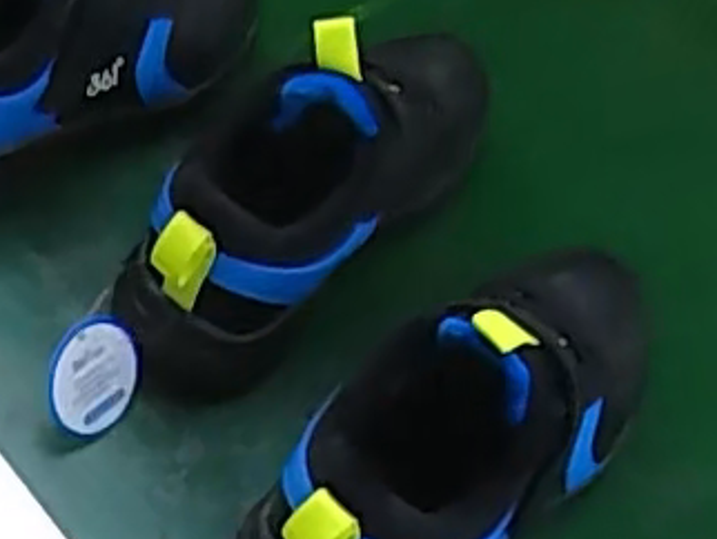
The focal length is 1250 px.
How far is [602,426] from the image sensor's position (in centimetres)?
52.7

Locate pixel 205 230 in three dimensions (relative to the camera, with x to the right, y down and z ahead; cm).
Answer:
(-5.7, -1.5, 46.6)

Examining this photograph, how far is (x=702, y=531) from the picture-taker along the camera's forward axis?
553 mm

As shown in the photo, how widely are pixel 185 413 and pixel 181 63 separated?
0.562ft

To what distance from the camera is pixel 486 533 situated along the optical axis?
44.8 centimetres

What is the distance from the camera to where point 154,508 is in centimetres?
49.9

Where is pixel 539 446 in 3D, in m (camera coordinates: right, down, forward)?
(0.062, 0.062, 0.449)

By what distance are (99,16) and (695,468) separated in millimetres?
324

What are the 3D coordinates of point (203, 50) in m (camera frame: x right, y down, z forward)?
(-0.074, -0.105, 0.600)

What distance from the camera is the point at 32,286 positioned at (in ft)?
1.776

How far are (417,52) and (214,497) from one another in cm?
23.9

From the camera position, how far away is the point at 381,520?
1.362 ft

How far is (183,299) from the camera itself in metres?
0.489

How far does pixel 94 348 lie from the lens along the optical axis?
1.617ft

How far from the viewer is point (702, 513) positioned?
557 millimetres
